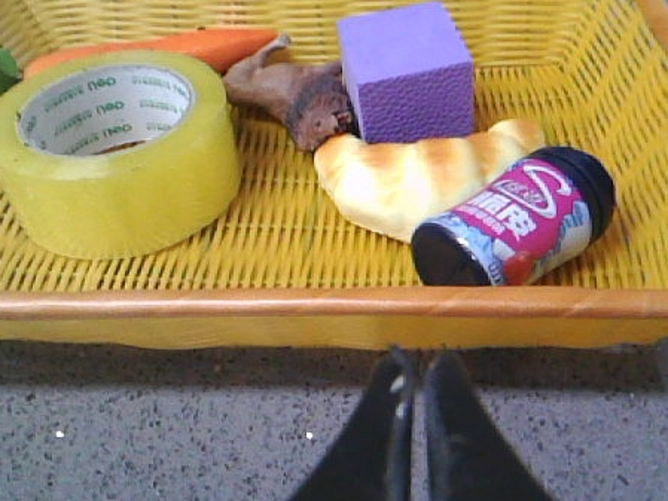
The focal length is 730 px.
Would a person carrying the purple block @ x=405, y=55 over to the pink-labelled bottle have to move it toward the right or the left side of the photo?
Right

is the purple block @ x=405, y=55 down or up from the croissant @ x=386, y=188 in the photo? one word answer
Up

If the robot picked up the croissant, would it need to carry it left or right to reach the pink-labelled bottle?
Right

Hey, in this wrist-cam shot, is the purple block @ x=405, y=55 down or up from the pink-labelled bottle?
Up

